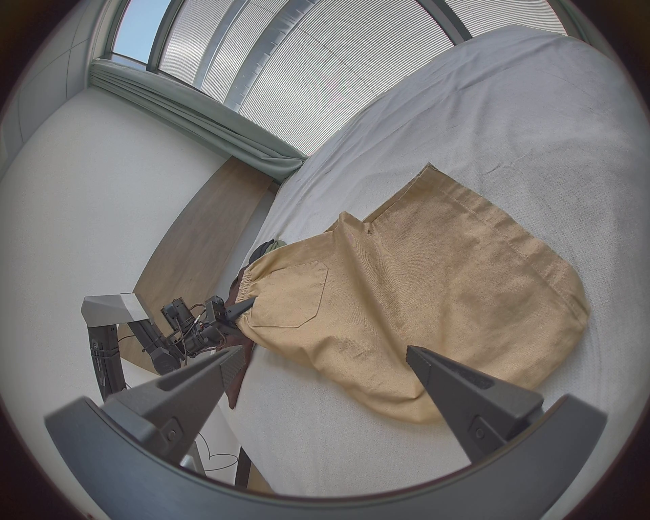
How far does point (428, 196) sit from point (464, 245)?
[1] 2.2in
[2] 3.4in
2

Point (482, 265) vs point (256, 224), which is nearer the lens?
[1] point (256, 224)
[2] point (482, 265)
2

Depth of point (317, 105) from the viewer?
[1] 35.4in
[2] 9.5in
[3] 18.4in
1

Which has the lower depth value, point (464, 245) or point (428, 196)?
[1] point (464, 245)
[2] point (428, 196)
1

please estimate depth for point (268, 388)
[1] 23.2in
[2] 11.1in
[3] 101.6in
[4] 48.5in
2

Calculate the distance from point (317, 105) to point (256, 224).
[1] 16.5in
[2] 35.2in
2

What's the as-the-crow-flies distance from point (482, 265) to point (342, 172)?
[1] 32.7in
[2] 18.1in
2

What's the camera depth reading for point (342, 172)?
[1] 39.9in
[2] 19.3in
2

